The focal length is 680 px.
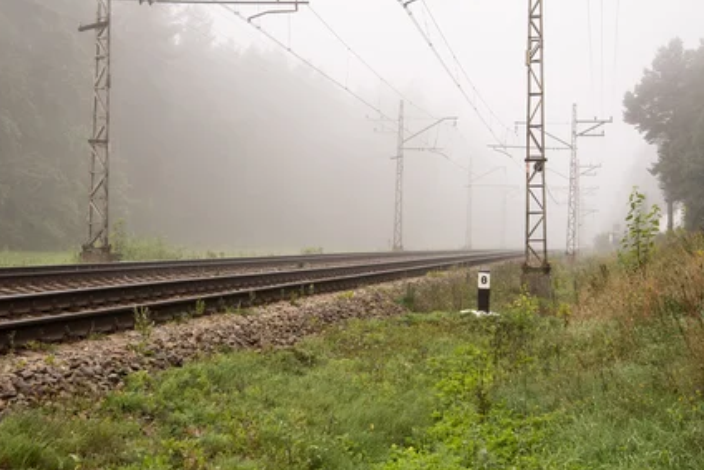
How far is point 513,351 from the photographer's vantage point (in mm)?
9503

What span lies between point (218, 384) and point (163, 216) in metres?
53.8

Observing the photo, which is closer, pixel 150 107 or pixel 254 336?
pixel 254 336

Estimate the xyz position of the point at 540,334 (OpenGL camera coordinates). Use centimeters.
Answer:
(298, -158, -1088)

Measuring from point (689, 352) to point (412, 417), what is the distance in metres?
2.81

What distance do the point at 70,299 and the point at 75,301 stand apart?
104 millimetres

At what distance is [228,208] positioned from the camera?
68.8 metres

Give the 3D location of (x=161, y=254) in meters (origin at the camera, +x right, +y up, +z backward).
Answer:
(-7.33, -0.77, -26.20)

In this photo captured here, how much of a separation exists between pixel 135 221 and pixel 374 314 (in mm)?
42355

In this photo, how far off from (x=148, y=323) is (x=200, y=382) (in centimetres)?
259

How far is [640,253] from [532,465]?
30.5 ft

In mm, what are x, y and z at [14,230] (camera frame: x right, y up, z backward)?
(-18018, 263, -36132)

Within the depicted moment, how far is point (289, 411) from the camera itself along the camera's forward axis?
6605 mm

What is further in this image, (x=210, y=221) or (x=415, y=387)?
(x=210, y=221)

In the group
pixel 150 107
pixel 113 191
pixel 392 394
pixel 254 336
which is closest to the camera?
pixel 392 394

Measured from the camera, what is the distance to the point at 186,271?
60.2ft

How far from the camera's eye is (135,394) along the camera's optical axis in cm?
645

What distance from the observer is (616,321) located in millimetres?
10072

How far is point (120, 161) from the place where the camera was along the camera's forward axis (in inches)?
1926

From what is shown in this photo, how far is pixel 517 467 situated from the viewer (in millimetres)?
5384

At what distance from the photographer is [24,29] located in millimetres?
41487

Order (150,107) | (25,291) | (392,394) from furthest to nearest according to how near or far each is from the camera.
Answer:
1. (150,107)
2. (25,291)
3. (392,394)
